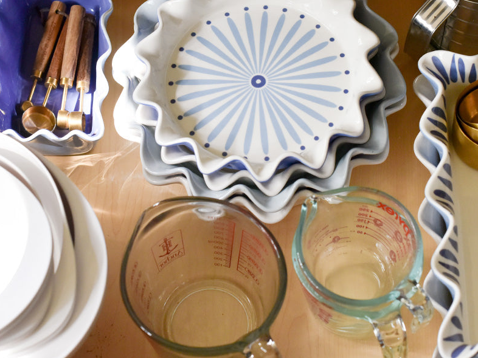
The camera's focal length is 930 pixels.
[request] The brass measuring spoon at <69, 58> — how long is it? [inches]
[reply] 5.4
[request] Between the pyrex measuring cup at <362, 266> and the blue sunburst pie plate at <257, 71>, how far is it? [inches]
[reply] 9.1
